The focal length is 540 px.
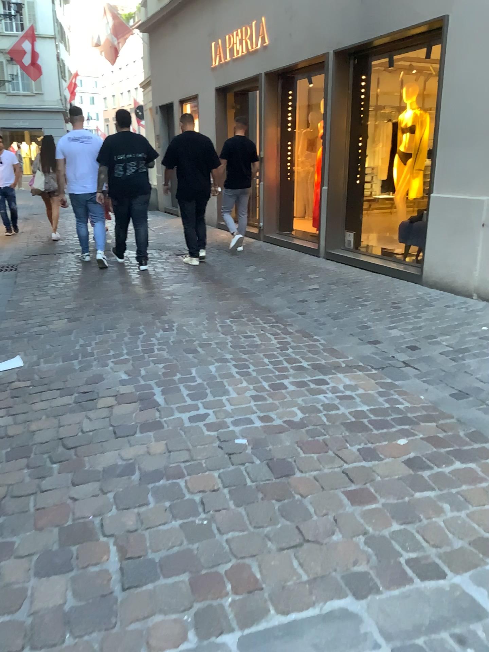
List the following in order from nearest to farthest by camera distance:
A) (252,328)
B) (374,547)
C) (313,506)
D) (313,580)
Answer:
(313,580) → (374,547) → (313,506) → (252,328)

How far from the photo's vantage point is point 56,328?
4129 millimetres

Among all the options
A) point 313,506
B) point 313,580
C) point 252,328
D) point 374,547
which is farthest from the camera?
point 252,328

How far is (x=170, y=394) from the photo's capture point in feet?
9.41

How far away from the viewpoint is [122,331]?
400 centimetres

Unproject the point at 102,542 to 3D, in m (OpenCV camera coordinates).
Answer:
(-0.46, 0.72, 1.75)

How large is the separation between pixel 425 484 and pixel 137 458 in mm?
1150

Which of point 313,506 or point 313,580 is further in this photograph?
point 313,506

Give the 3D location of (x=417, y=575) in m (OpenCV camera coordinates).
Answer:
(0.52, 0.77, 1.62)

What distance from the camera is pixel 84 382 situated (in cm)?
308

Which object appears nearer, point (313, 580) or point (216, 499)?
point (313, 580)

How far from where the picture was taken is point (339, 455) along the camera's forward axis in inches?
88.7

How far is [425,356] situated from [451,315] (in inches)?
38.8

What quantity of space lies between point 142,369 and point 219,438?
100 centimetres

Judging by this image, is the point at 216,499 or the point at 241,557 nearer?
the point at 241,557

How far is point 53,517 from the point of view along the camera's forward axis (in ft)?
6.21

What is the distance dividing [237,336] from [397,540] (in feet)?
7.40

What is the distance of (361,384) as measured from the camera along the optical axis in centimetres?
304

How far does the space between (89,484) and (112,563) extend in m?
0.47

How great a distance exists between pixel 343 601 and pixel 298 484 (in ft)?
1.86

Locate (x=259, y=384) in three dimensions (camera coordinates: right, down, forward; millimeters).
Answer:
(90, 363, 2992)

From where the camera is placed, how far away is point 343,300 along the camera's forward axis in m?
4.89

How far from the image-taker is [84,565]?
1.66 m
